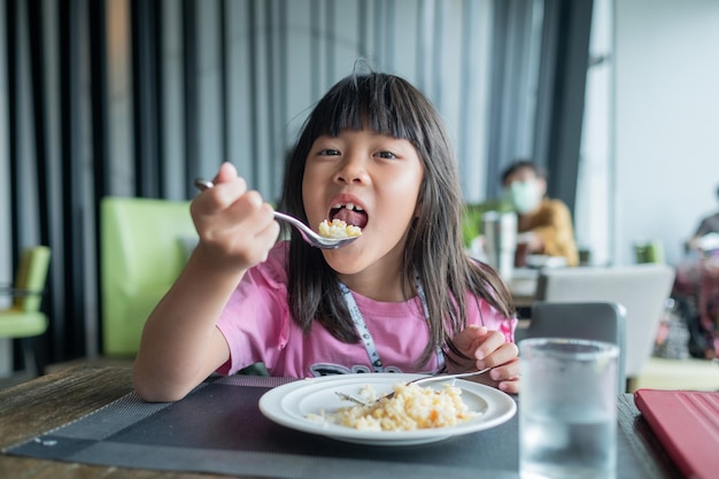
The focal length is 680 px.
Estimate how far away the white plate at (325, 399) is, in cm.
68.5
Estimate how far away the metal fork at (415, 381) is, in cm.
74.2
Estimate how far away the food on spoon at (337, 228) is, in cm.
98.3
